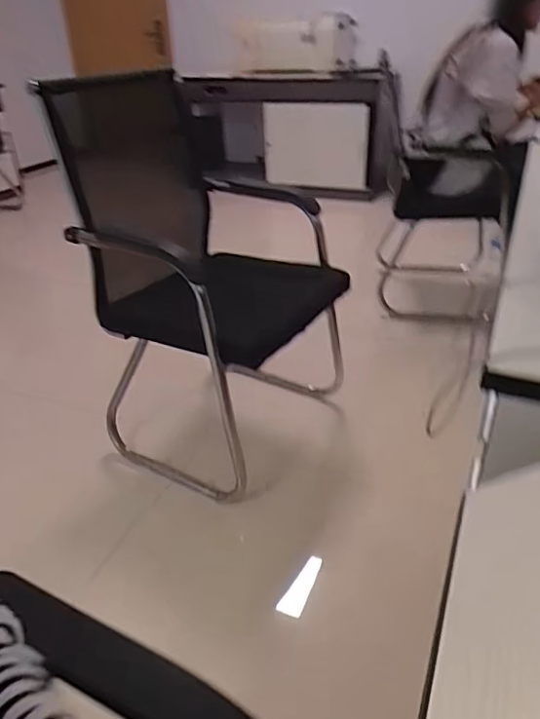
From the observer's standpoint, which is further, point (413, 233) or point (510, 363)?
point (413, 233)

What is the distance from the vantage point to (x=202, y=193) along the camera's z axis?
228.8 centimetres

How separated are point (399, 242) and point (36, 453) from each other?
5.607 ft

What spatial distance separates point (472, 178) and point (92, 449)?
1.752 meters

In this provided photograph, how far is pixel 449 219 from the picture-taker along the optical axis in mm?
2217

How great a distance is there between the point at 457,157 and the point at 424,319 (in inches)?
26.11

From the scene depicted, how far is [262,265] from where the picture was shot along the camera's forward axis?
1.616 m

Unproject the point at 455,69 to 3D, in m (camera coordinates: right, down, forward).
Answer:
(0.734, -1.146, 2.194)

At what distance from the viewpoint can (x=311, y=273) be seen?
5.031ft

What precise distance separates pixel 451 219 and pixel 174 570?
1664 millimetres

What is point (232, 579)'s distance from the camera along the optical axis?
173.8cm

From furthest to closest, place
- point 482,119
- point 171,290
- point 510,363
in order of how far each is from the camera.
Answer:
1. point 482,119
2. point 171,290
3. point 510,363

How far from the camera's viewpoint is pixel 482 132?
6.831 ft

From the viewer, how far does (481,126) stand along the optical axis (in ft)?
6.676

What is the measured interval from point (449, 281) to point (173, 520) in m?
1.762

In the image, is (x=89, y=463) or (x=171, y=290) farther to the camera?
(x=89, y=463)

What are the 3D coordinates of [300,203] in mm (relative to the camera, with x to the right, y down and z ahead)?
(86, -440, 1561)

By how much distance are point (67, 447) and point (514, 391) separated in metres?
1.638

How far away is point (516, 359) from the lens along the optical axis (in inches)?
19.56

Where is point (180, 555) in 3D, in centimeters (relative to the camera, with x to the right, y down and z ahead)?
(-28.6, 62.9, 177.8)

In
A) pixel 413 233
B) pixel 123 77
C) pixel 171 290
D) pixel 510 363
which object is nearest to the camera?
pixel 510 363

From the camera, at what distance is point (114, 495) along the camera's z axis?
1834mm

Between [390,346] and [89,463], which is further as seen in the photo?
[390,346]
